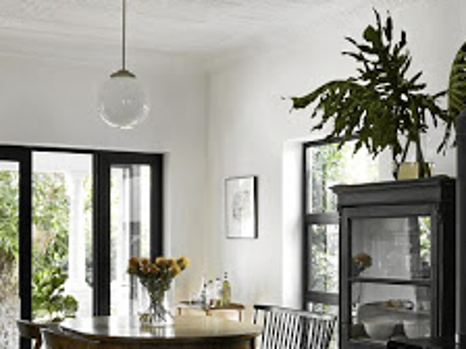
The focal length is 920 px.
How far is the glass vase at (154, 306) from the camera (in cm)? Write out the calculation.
Edges: (145, 287), (145, 326)
True size: about 25.4 cm
Apparent size = 326 - 287 = 39 px
Distance = focal length * true size / apparent size = 920 * 25.4 / 39 = 599.2 cm
